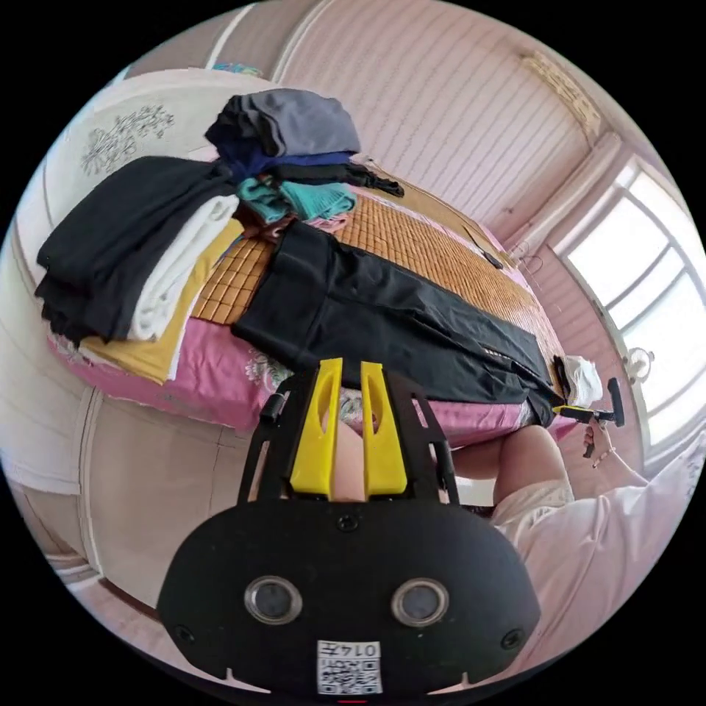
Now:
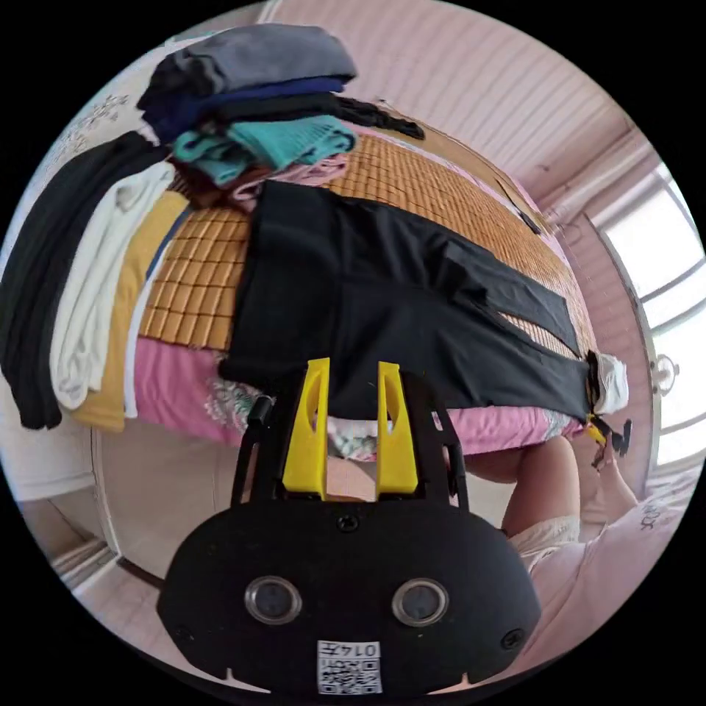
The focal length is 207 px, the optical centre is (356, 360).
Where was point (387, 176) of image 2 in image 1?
[374, 229]
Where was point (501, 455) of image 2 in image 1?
[484, 451]
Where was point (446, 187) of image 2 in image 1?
[419, 236]
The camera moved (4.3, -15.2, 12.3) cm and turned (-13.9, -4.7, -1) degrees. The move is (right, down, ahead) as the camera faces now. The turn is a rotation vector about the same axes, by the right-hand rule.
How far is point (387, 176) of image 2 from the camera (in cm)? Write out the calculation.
Same point in image 1: (374, 229)
Lens distortion: too large to triangulate
Depth ≈ 52.4 cm
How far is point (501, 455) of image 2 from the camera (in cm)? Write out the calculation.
Same point in image 1: (484, 451)
Lens distortion: too large to triangulate
Depth ≈ 63.7 cm
